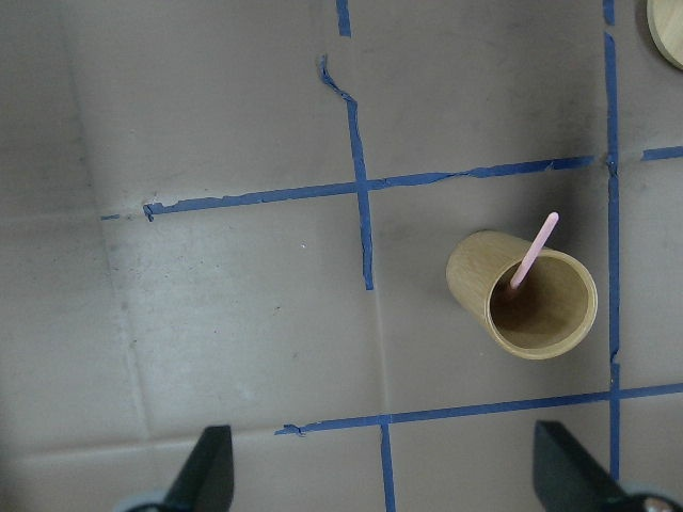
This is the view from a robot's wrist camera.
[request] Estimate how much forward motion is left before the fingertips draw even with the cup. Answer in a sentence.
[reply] Along the gripper's pointing direction, the cup lies ahead of the fingertips by 24.9 cm.
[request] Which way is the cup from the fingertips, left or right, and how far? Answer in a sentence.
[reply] The arm's lateral step to align the jaws with the cup is 15.0 cm right.
